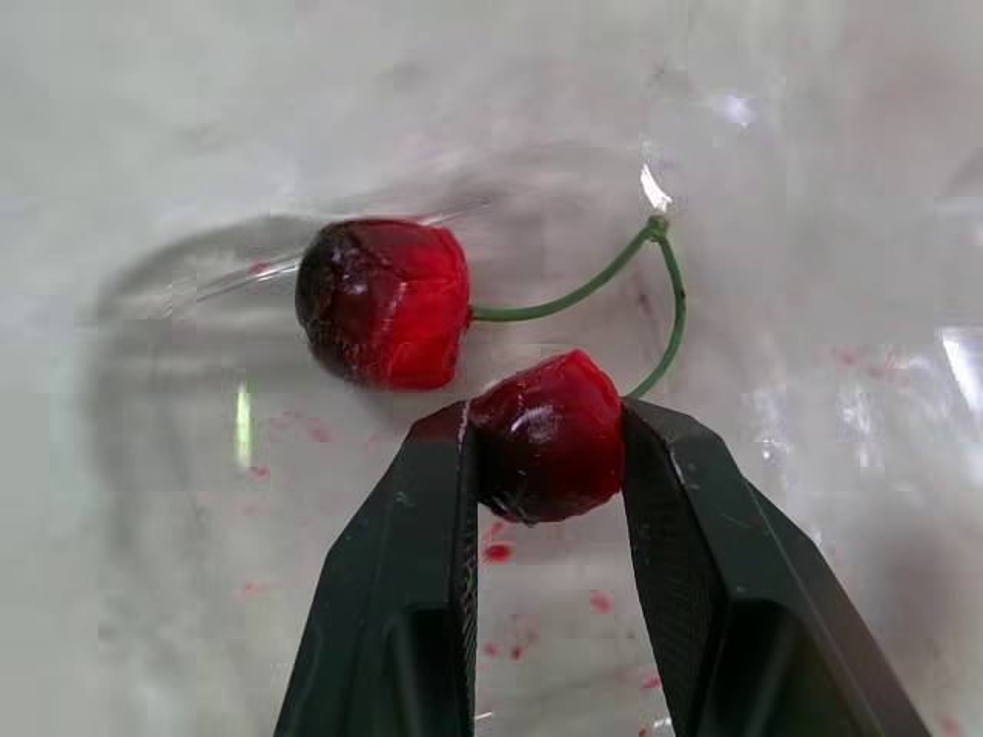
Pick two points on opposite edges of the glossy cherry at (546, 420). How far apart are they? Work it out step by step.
Real span ~ 2.5 cm
Edge pixels: (539, 365), (560, 521)
Span in pixels = sqrt((560 - 539)**2 + (521 - 365)**2) = 157 px
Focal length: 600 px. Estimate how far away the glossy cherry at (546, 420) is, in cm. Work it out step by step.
Distance = focal length * real span / span in pixels = 600 * 2.5 / 157 = 9.6 cm
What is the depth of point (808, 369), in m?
0.117
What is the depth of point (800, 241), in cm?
11.7
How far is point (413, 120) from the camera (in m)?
0.118
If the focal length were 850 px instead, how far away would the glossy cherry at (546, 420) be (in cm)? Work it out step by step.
Distance = focal length * real span / span in pixels = 850 * 2.5 / 157 = 13.5 cm
